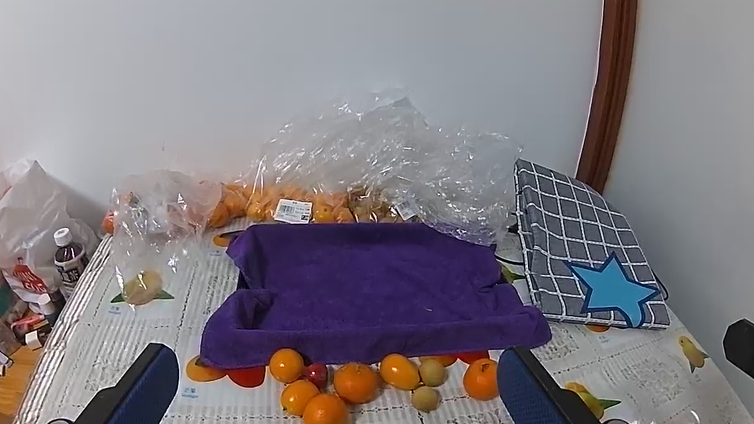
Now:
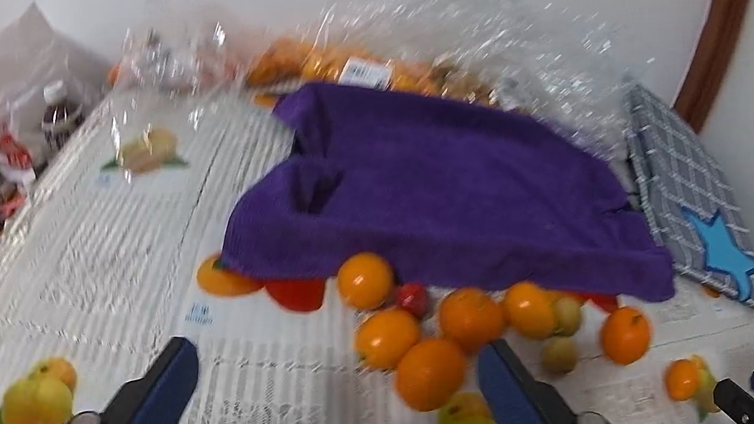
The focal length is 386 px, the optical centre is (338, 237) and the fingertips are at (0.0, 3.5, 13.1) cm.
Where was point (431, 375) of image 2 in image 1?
[322, 416]
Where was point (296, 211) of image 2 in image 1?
[242, 327]
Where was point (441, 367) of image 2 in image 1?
[328, 411]
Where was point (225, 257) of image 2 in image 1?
[202, 358]
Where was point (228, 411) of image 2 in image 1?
out of view
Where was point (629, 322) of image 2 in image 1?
[479, 370]
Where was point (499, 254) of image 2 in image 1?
[376, 338]
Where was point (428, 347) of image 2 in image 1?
[320, 400]
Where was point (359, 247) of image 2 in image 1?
[282, 345]
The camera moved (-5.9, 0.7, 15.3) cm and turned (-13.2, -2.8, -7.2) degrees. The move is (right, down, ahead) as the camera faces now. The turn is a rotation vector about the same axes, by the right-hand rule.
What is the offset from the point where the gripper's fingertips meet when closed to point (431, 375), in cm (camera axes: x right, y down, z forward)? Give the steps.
In image 1: (322, 416)
Lens distortion: too large to triangulate
Depth ~ 17.9 cm
Right of the camera ~ 4.6 cm
Down from the camera ~ 6.9 cm
Offset = (right, down, depth) - fingertips = (4.6, 6.9, 17.9) - (0.0, 3.5, 13.1) = (4.6, 3.4, 4.8) cm
Would closing now pinch that exact spot? no
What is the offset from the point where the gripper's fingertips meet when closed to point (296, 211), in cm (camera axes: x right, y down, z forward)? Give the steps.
In image 1: (242, 327)
Lens distortion: too large to triangulate
Depth ~ 25.1 cm
Right of the camera = (x - centre x) * depth / focal length = (296 - 338) * 25.1 / 386 = -2.7 cm
Down from the camera = (y - centre y) * depth / focal length = (211 - 237) * 25.1 / 386 = -1.7 cm
Offset = (right, down, depth) - fingertips = (-2.7, -1.7, 25.1) - (0.0, 3.5, 13.1) = (-2.7, -5.2, 12.0) cm
Would closing now pinch that exact spot? no
